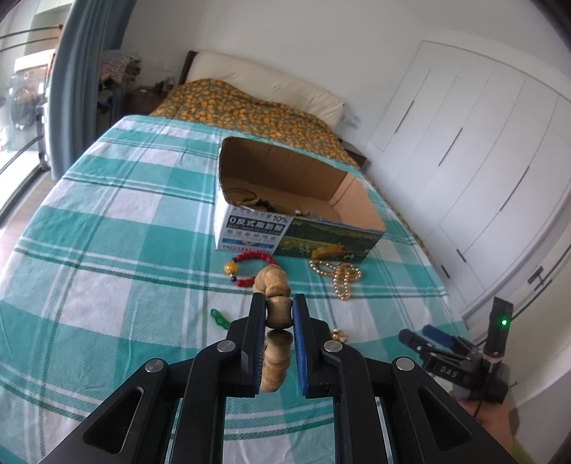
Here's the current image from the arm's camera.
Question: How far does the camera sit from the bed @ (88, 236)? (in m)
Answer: 0.234 m

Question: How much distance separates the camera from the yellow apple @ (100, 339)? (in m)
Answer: I can't spot any yellow apple.

